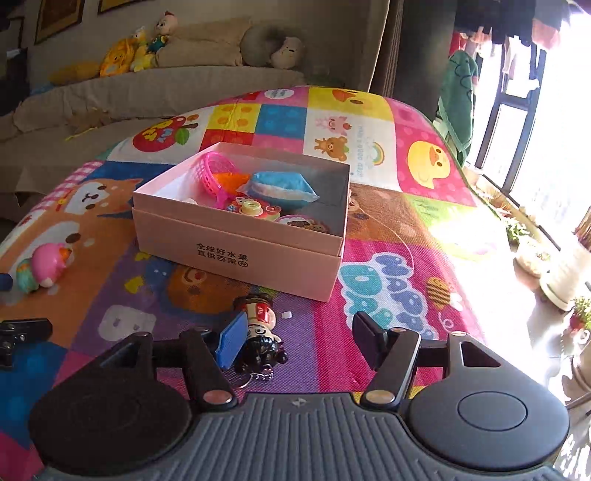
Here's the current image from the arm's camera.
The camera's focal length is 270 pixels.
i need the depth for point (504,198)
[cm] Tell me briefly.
Point (504,198) sits about 200.0 centimeters away.
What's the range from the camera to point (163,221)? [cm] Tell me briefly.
I'd say 22.3 centimeters.
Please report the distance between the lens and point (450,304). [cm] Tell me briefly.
The camera is 25.7 centimeters from point (450,304).
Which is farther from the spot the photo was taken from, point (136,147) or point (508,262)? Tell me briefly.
It's point (136,147).
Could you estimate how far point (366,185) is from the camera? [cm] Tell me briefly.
I'd say 49.0 centimeters.
